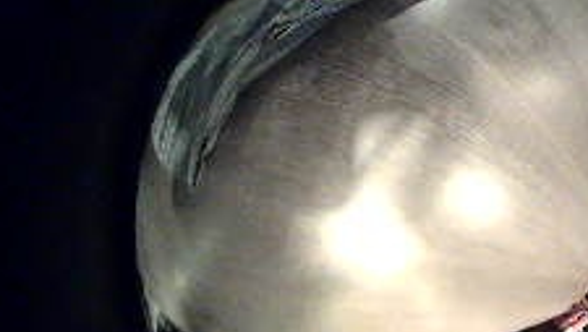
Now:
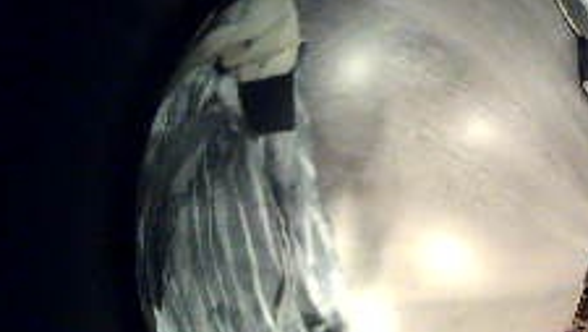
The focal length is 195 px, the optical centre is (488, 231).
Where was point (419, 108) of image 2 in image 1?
out of view
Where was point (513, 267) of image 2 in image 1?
out of view
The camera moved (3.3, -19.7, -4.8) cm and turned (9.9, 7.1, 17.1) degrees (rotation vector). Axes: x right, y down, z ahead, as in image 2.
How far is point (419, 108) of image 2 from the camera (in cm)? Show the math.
In image 1: out of view, so can't triangulate
Estimated depth ≈ 12.1 cm
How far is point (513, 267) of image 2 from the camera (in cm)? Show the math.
In image 1: out of view, so can't triangulate
Estimated depth ≈ 23.7 cm
